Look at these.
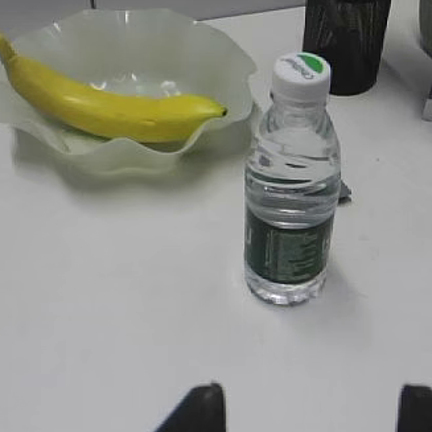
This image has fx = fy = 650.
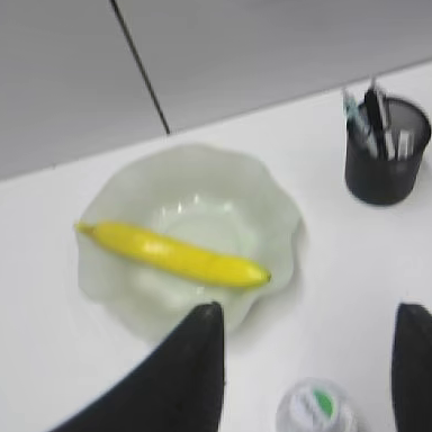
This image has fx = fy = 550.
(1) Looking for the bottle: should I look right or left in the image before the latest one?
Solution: Right
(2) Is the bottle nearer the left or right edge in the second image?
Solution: Right
